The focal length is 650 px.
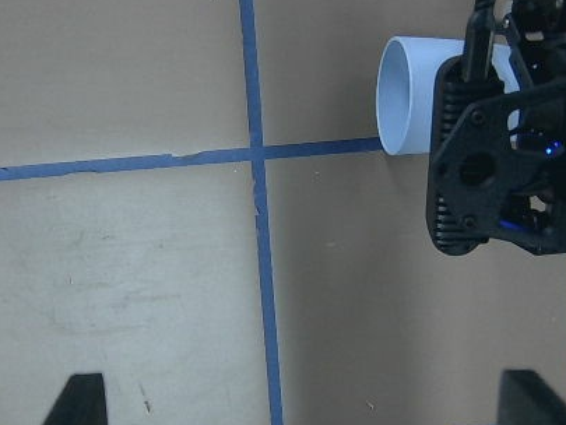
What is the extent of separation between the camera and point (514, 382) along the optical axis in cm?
13.7

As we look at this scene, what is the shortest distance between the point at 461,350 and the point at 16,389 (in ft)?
1.156

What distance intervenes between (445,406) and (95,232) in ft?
1.002

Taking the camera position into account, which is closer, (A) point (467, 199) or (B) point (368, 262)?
(A) point (467, 199)

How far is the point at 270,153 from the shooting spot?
19.09 inches

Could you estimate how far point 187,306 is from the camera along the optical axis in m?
0.501

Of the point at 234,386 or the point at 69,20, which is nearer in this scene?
the point at 69,20

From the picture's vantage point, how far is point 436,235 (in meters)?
0.273

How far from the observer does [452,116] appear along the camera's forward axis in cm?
29.4

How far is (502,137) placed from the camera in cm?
25.3

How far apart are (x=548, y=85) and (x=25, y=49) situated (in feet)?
1.195

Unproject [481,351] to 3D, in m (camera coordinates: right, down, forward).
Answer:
(0.155, 0.109, 0.516)

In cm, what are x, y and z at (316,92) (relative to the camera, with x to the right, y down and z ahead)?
(2.4, -8.7, 48.0)

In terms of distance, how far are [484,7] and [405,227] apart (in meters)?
0.227

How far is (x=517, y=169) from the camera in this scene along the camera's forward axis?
256mm

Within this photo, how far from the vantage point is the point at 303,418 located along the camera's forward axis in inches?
20.45

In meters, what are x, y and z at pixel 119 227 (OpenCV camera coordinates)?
(-0.123, 0.011, 0.489)

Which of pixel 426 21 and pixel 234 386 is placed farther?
pixel 234 386

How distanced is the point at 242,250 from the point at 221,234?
2.0 centimetres

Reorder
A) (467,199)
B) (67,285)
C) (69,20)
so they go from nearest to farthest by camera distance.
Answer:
(467,199), (69,20), (67,285)

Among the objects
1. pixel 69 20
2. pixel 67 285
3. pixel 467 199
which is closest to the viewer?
pixel 467 199

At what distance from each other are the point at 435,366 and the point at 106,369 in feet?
0.846

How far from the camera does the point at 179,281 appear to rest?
498mm
